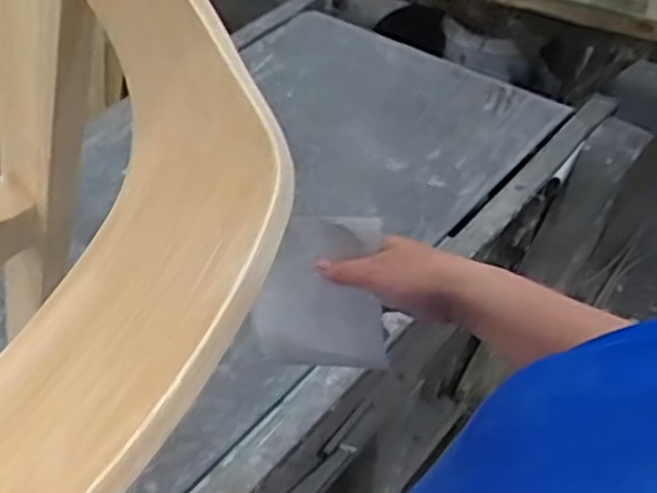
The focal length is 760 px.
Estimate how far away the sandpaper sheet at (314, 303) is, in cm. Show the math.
Edges: (319, 216), (319, 365)
Actual size ≈ 11.9 cm
Size in pixels = 365 - 216 = 149 px
Depth = focal length · actual size / size in pixels = 760 · 11.9 / 149 = 60.7 cm
